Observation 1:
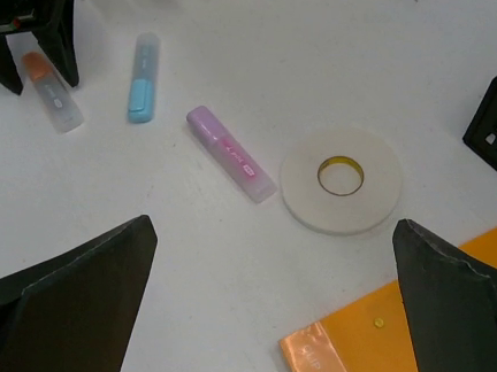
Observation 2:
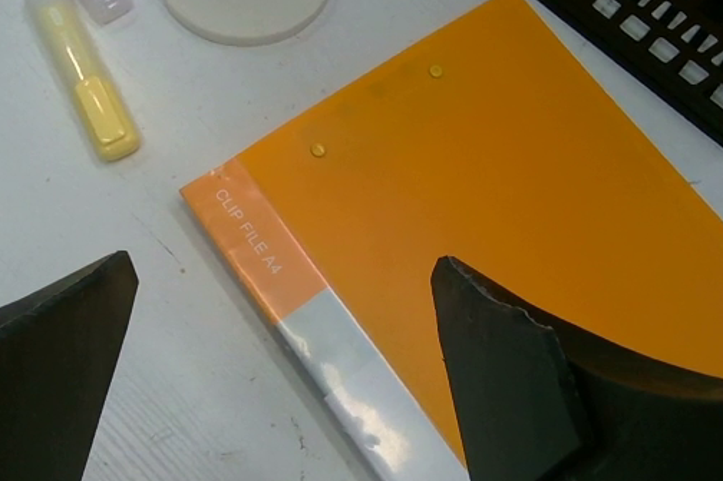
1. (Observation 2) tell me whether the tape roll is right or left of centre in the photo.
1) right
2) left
2
